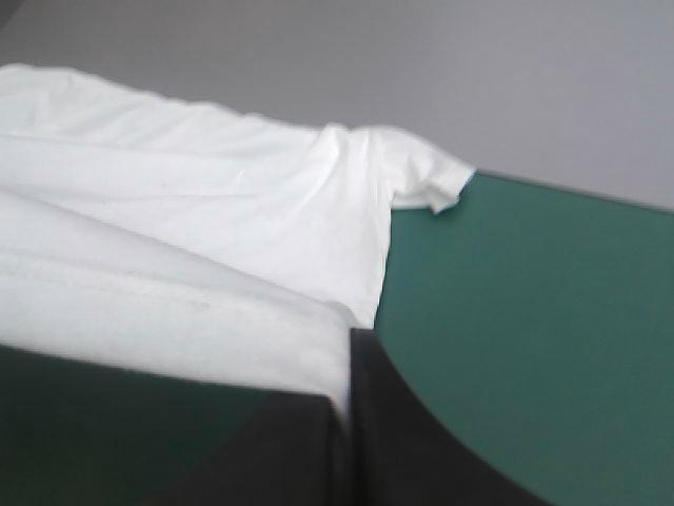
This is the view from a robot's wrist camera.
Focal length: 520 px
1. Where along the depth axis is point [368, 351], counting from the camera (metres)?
0.10 metres.
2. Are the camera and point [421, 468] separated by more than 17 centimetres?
No.
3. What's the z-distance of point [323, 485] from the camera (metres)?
0.06 metres.
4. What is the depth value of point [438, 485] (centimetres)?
6 centimetres.
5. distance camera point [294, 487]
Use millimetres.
62 millimetres.
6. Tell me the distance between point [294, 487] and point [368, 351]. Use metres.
0.04 metres.
